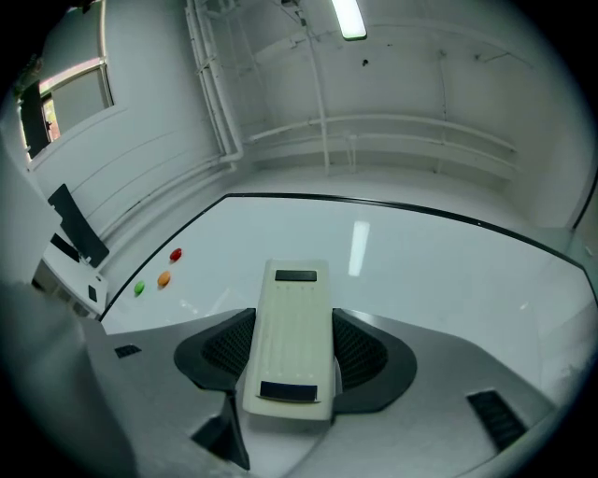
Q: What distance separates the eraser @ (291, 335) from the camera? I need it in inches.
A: 3.1
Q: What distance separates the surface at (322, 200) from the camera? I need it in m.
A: 0.274
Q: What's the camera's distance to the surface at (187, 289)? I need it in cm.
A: 16.7
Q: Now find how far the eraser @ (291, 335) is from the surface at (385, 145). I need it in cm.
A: 185.6
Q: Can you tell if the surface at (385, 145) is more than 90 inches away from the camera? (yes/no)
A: No
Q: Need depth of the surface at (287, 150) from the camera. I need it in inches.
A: 73.8
